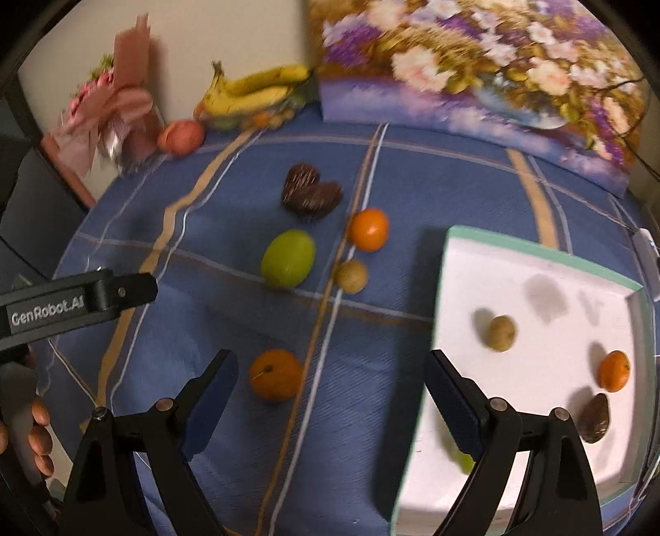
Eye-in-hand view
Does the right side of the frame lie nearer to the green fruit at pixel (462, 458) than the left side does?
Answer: yes
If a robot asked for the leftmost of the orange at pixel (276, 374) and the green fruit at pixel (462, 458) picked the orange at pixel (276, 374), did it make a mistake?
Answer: no
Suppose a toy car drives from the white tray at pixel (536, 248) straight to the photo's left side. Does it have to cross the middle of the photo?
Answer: yes
